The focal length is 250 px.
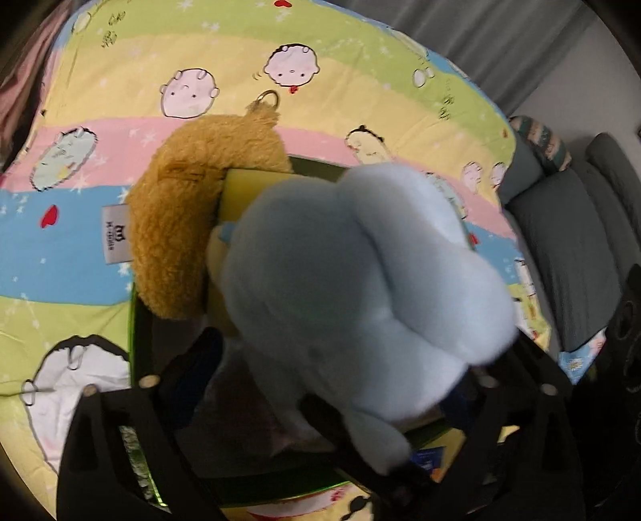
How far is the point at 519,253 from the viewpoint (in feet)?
1.566

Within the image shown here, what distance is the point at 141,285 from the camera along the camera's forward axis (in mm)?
79

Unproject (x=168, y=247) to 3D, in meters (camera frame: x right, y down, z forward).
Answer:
(-0.058, -0.006, 0.081)

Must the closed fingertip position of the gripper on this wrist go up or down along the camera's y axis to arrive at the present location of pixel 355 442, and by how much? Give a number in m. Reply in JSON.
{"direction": "down", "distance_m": 0.020}

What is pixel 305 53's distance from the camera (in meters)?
0.241

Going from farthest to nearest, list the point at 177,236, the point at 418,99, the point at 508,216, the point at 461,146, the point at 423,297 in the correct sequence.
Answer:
the point at 508,216
the point at 461,146
the point at 418,99
the point at 177,236
the point at 423,297

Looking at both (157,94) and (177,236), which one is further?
(157,94)

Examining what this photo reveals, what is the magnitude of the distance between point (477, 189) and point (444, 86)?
26.1 cm

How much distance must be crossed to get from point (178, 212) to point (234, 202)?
22mm

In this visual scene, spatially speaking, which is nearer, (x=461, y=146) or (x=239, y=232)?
(x=239, y=232)

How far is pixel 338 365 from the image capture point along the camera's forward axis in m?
0.066

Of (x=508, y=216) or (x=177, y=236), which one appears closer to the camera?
(x=177, y=236)

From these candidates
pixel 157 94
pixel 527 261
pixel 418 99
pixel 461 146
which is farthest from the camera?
pixel 527 261

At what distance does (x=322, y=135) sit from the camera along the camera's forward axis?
319 millimetres

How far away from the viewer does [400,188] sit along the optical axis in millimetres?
64

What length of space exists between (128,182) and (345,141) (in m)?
0.293

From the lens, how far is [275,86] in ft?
0.854

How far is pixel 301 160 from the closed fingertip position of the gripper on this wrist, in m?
0.113

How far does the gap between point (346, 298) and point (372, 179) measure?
0.111 feet

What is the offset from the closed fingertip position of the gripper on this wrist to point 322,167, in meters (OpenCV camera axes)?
(0.001, -0.105, 0.043)

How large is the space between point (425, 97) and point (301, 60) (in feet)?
0.763

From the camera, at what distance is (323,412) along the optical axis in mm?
71

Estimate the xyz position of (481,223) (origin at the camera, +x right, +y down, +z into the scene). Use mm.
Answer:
(319, -79, 411)

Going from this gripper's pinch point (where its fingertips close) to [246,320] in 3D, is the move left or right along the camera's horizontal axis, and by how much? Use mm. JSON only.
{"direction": "left", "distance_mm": 25}

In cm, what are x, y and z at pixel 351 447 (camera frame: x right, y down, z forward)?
(0.9, 5.8, 6.1)

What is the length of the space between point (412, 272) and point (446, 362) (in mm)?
30

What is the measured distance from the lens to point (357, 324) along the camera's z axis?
0.064 metres
